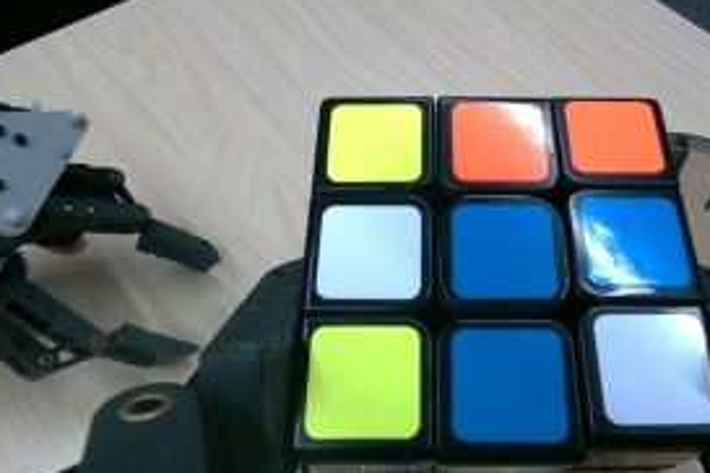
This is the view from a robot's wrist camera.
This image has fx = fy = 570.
I'm about to grab the scrambled puzzle cube seen at (511,279). How wide is it in millimeters?
56 mm
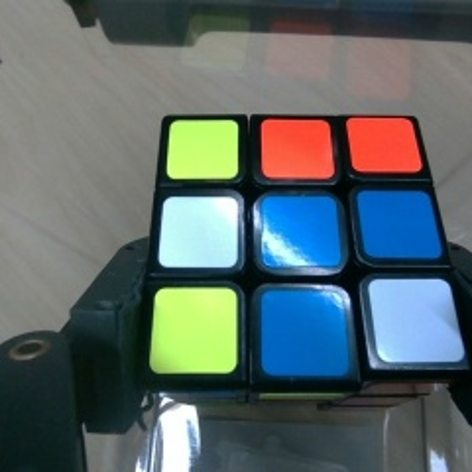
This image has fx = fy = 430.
I'm about to grab the puzzle cube seen at (303,246). How wide is it in millimeters?
56 mm
